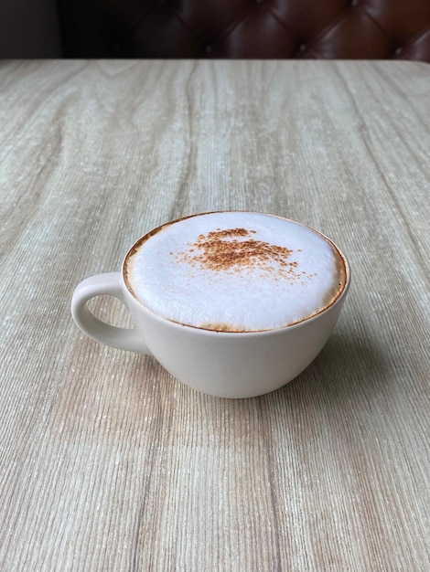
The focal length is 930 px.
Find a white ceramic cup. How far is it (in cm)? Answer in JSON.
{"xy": [209, 347], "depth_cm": 40.1}
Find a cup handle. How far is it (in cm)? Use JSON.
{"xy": [98, 324], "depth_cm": 45.9}
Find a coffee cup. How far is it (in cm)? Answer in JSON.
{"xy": [225, 299], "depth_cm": 40.9}
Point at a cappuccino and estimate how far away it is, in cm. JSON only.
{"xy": [235, 271], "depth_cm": 42.6}
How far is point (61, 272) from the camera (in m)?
0.557
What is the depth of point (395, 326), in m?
0.504
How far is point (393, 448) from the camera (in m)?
0.425
